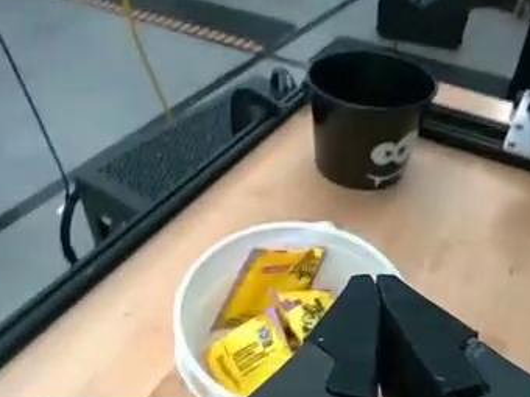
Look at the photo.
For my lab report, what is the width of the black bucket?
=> 11.9 cm.
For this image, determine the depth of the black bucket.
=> 52.7 cm.
